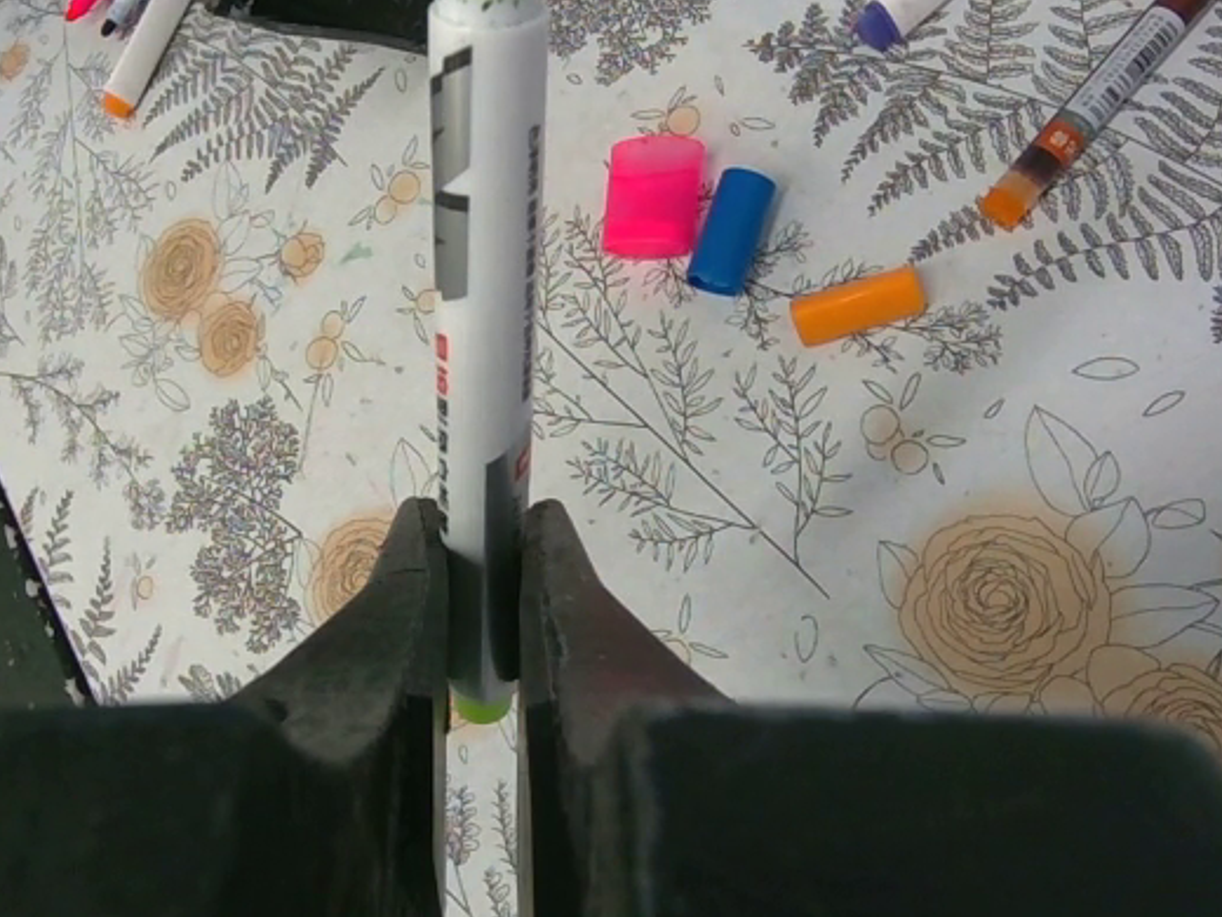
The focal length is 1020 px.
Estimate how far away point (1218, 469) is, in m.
0.212
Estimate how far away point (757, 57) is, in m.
0.286
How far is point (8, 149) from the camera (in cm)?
45.0
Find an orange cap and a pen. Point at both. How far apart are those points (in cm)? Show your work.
Orange cap: at (873, 302), depth ≈ 24.6 cm
Pen: at (485, 19), depth ≈ 8.5 cm
Gap across the image ≈ 9.3 cm
Depth gap = 24.6 - 8.5 = 16.1 cm
Distance = √(gap across the image² + depth gap²) = √(9.3² + 16.1²) = 18.6 cm
